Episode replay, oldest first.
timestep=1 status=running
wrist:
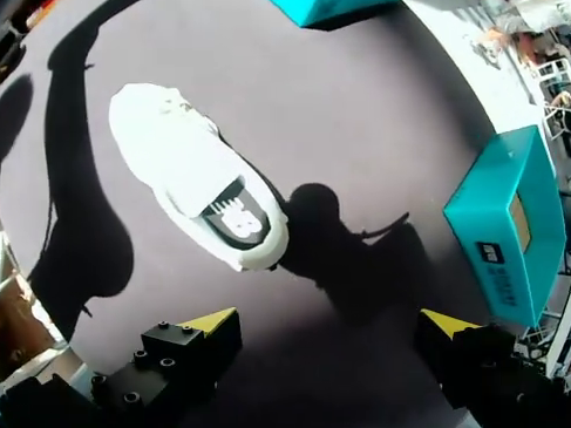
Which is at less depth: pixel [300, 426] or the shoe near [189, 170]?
Of pixel [300, 426] and the shoe near [189, 170], the shallower in depth is the shoe near [189, 170].
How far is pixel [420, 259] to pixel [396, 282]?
Going straight from pixel [420, 259] to pixel [396, 282] covers 6.1 cm.
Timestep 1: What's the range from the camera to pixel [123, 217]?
Pixel [123, 217] has a depth from the camera of 28.2 cm.
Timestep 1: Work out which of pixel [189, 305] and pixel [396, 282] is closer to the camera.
Between pixel [189, 305] and pixel [396, 282], the one more in the foreground is pixel [189, 305].
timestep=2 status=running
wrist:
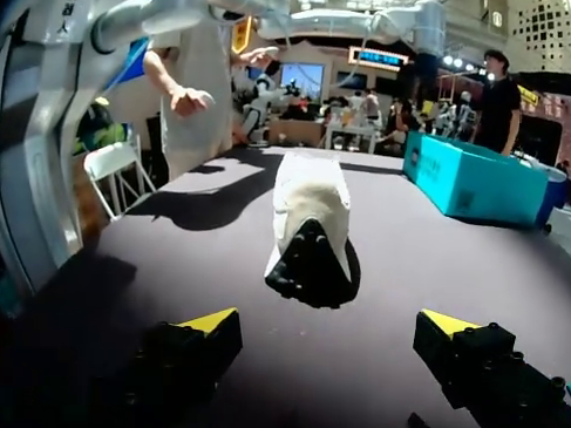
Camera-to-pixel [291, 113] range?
The z-distance from the camera to pixel [291, 113] is 296.5 cm.
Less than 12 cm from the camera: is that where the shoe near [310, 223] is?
no
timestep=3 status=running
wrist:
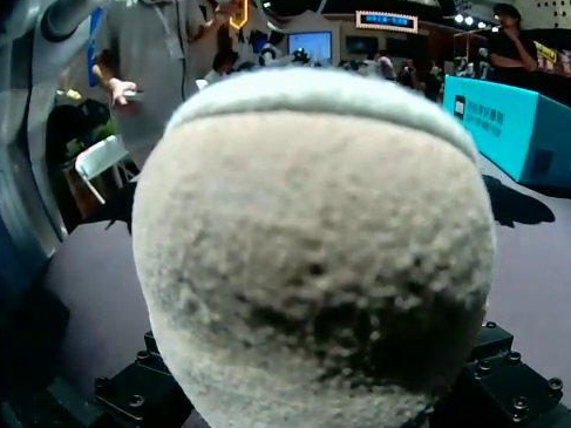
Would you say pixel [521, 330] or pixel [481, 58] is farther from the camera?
From the camera's viewpoint, the farther of pixel [521, 330] and pixel [481, 58] is pixel [481, 58].
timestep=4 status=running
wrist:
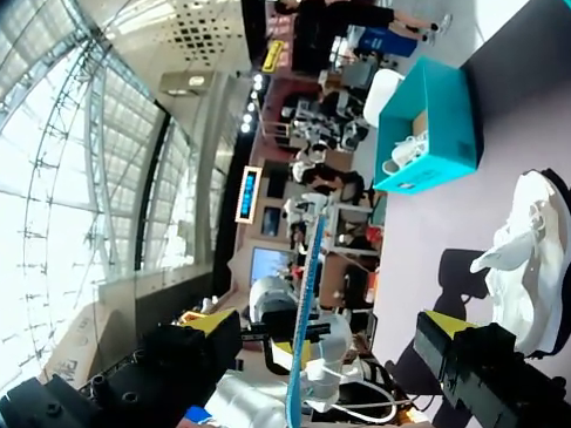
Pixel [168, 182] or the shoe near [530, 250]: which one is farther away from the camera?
Comparing how far pixel [168, 182] and the shoe near [530, 250] are from the camera, the farther is pixel [168, 182].
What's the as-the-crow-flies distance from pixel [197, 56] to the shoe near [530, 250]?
The estimated distance from the shoe near [530, 250] to pixel [197, 56] is 723.1 cm.
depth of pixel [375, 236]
From the lens, pixel [375, 236] is about 242.0 cm away.
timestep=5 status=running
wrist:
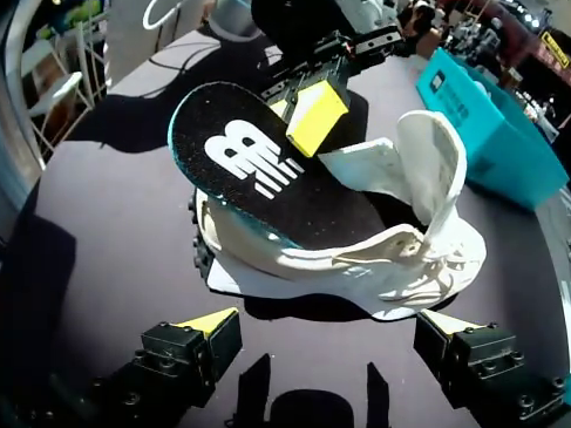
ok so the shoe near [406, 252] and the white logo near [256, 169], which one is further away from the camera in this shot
Out of the shoe near [406, 252] and the white logo near [256, 169], the one further from the camera is the shoe.
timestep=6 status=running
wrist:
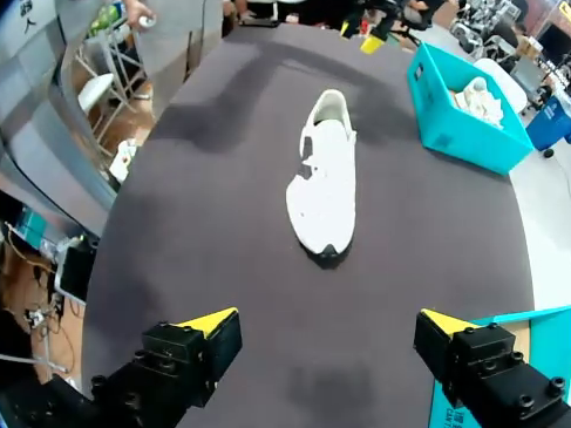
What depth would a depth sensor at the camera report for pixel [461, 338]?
Looking through the camera, pixel [461, 338] is about 6.5 cm away.
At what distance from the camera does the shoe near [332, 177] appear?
The range from the camera to the shoe near [332, 177] is 35.4 cm.
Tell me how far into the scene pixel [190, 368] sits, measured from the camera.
The estimated depth of pixel [190, 368] from the camera is 6.7 cm.
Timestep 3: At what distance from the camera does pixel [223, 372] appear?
The estimated depth of pixel [223, 372] from the camera is 4.3 cm.
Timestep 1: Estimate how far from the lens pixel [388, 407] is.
The depth of pixel [388, 407] is 35.9 cm.
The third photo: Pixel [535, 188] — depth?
Pixel [535, 188] has a depth from the camera of 22.3 cm.
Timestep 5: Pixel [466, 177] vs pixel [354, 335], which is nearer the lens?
The nearer to the camera, of pixel [466, 177] and pixel [354, 335], is pixel [354, 335].
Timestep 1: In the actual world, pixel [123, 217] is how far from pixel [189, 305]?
Straight-line distance, pixel [123, 217] to pixel [189, 305]: 14.7 cm.
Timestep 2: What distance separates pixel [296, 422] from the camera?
Along the camera's viewing axis, pixel [296, 422] is 12.4 cm out.
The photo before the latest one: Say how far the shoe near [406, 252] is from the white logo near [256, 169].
The shoe near [406, 252] and the white logo near [256, 169] sit about 10.2 cm from each other.
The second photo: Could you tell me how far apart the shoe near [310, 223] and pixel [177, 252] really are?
The segment joining the shoe near [310, 223] and pixel [177, 252] has a length of 20.1 cm.
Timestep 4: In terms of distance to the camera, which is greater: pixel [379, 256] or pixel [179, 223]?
Of pixel [379, 256] and pixel [179, 223], the more distant from the viewpoint is pixel [179, 223].
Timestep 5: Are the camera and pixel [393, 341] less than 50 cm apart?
yes
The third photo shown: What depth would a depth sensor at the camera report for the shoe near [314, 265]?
The distance from the camera to the shoe near [314, 265] comes out to 3.6 cm.
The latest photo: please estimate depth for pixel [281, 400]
The image puts pixel [281, 400] at a depth of 29.1 cm.
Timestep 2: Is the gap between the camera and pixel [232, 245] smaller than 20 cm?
no
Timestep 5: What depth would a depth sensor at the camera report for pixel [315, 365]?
Pixel [315, 365] sits 17.5 cm from the camera.
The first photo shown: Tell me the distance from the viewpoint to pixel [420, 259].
In camera coordinates, pixel [420, 259] has a depth of 37.3 cm.
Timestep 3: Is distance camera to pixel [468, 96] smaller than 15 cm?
no
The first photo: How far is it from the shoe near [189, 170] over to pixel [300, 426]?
Pixel [300, 426] lies at a distance from the shoe near [189, 170] of about 44.1 cm.
